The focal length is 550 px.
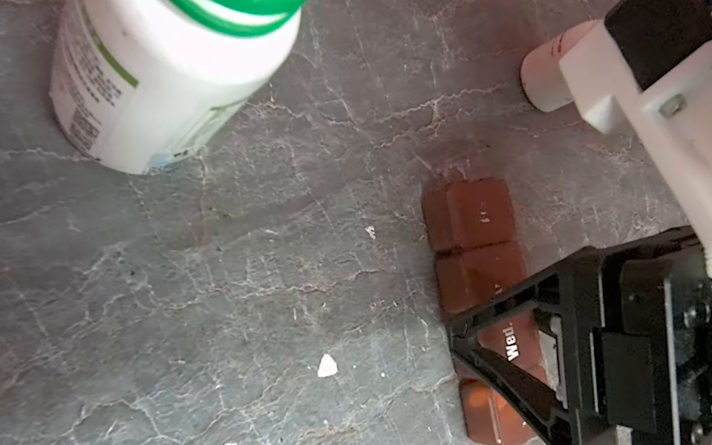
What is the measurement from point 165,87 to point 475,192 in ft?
0.523

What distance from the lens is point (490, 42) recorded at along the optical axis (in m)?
0.317

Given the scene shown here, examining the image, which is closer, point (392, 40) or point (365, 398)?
point (365, 398)

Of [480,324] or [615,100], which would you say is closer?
[615,100]

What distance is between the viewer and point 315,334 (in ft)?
0.728

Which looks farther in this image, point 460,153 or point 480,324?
point 460,153

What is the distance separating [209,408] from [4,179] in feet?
0.311

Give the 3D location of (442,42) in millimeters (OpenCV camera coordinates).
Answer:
(46, -86, 295)

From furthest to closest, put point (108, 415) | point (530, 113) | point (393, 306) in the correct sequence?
point (530, 113) > point (393, 306) > point (108, 415)

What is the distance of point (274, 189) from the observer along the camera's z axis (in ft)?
0.740

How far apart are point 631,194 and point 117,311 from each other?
1.066 ft

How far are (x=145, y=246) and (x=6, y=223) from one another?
0.040 metres

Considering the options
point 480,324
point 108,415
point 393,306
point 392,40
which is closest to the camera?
point 108,415

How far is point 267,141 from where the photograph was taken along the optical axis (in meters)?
0.228

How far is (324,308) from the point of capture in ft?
0.743

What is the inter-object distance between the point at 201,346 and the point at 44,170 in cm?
7.4

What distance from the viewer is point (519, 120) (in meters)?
0.318

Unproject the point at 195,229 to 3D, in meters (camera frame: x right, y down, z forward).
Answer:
(-0.058, 0.003, 0.205)

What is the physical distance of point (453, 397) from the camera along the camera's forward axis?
0.254 metres

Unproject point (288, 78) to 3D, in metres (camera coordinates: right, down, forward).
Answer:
(-0.028, -0.056, 0.240)

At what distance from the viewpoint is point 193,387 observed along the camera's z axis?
0.634 ft

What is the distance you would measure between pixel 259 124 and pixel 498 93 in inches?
5.84

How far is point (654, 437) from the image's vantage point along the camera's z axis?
0.482ft
